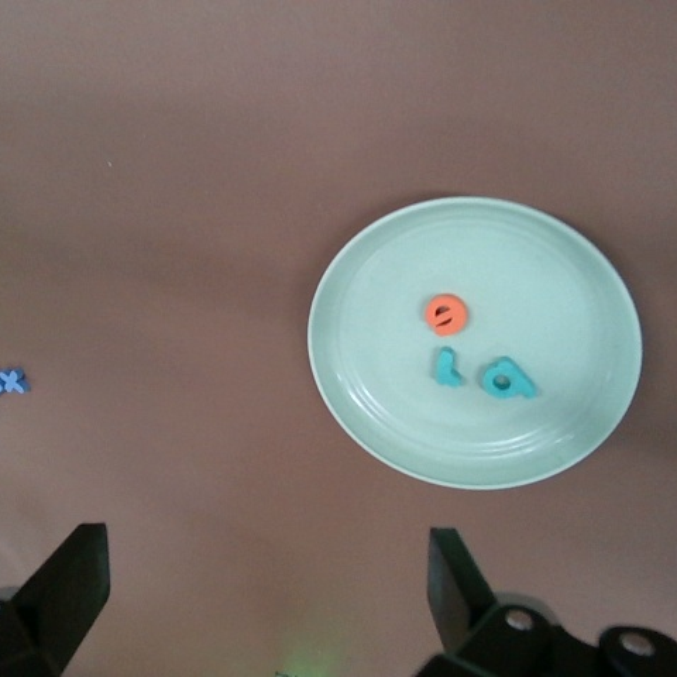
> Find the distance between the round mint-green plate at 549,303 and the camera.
32.1 cm
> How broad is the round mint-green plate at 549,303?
19.6 cm
